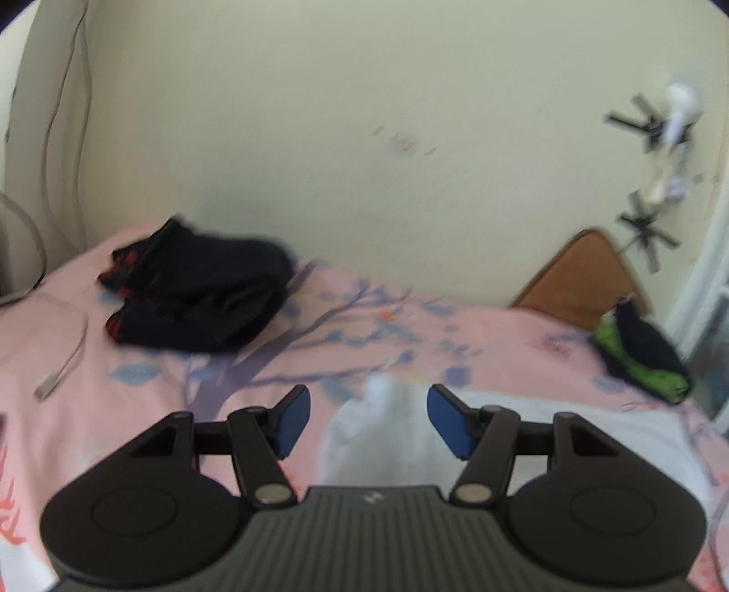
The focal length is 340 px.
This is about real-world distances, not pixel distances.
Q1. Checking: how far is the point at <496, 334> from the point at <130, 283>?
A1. 47 cm.

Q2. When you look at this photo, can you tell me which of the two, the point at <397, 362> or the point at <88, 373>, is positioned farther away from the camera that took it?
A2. The point at <397, 362>.

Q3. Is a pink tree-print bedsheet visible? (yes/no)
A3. Yes.

